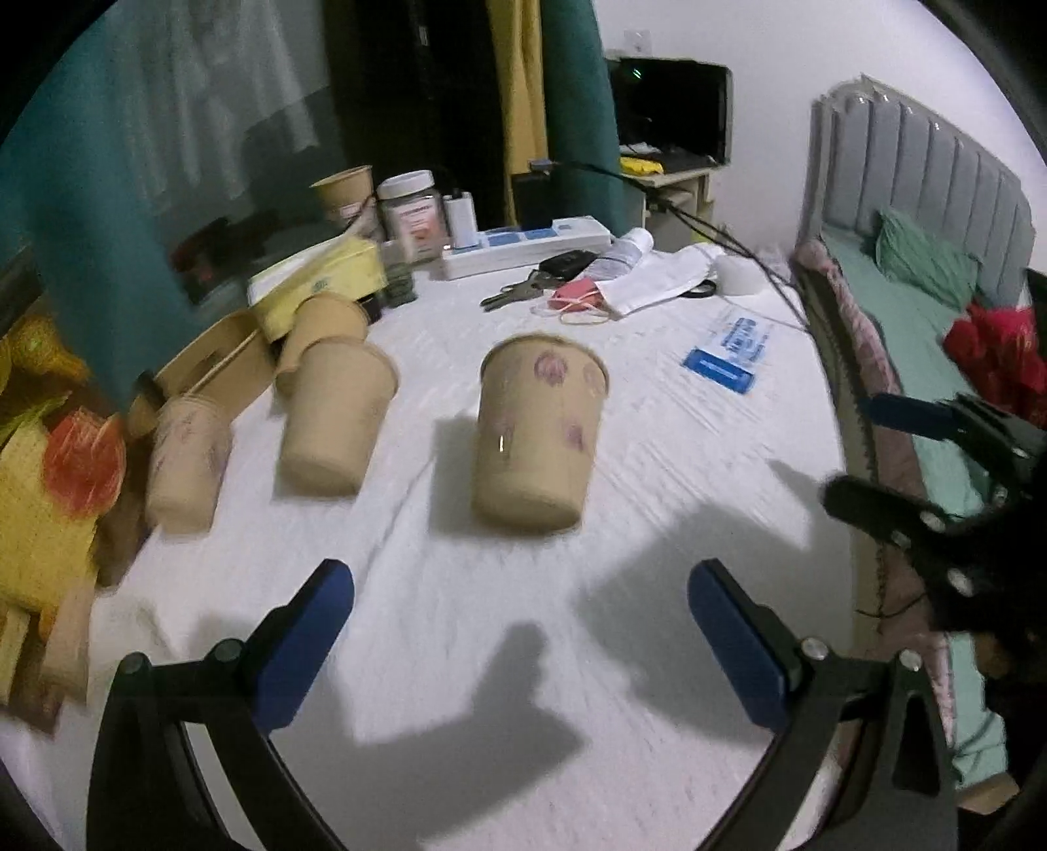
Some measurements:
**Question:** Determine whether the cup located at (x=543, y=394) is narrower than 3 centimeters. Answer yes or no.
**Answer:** no

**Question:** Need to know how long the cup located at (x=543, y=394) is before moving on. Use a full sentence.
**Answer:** The estimate for the length of the cup located at (x=543, y=394) is 10.1 centimeters.

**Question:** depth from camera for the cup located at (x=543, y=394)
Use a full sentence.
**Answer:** From where the picture was taken, the cup located at (x=543, y=394) is about 18.9 centimeters away.

